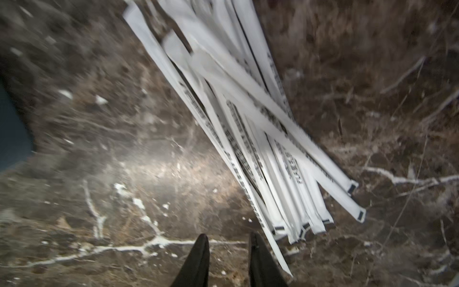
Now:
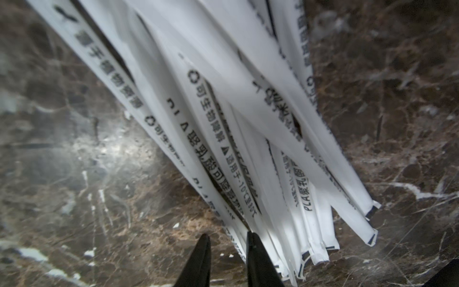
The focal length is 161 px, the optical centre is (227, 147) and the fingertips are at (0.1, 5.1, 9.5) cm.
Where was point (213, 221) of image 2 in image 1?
[238, 189]
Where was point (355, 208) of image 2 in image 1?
[336, 184]
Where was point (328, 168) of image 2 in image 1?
[307, 152]
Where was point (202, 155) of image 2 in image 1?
[231, 142]
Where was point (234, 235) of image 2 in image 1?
[253, 200]
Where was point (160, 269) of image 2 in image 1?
[203, 225]
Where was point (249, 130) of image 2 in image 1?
[254, 127]
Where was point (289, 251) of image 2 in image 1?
[291, 217]
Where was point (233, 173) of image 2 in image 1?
[248, 151]
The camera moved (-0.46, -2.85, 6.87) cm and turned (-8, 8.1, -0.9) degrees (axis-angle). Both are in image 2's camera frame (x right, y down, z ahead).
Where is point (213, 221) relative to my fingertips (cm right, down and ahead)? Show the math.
In image 1: (238, 189)
Lens distortion: small
Corrected for the turn = (238, 189) rotated by (8, -8.1, 0.9) degrees = (215, 166)
Parallax in y = 166 - 221 = -55 px
Pixels from centre = 166 - 147 = 19 px
Depth = (focal length * move down - pixels from centre * move ahead) / parallax = (161 * (-2.85) - 19 * 6.87) / (-55) = (-458.85 - 130.53) / (-55) = -589.38 / (-55) = 10.7 cm
Right of the camera ≈ -0.9 cm
Down from the camera ≈ 4.6 cm
Offset = (right, down, depth) - fingertips = (-0.9, 4.6, 10.7) - (0.1, 5.1, 9.5) = (-1.0, -0.5, 1.2) cm
Is that point where the fingertips would close? maybe
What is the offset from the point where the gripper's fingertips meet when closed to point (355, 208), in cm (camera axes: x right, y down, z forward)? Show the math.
In image 1: (336, 184)
Lens distortion: small
Corrected for the turn = (336, 184) rotated by (8, -8.1, 0.9) degrees = (303, 160)
Parallax in x = 303 - 355 = -52 px
Pixels from centre = 303 - 227 = 76 px
Depth = (focal length * move right - pixels from centre * move ahead) / parallax = (161 * (-0.46) - 76 * 6.87) / (-52) = (-74.06 - 522.12) / (-52) = -596.18 / (-52) = 11.5 cm
Right of the camera ≈ 9.2 cm
Down from the camera ≈ 4.1 cm
Offset = (right, down, depth) - fingertips = (9.2, 4.1, 11.5) - (0.1, 5.1, 9.5) = (9.1, -1.0, 2.0) cm
Is that point where the fingertips would close? no
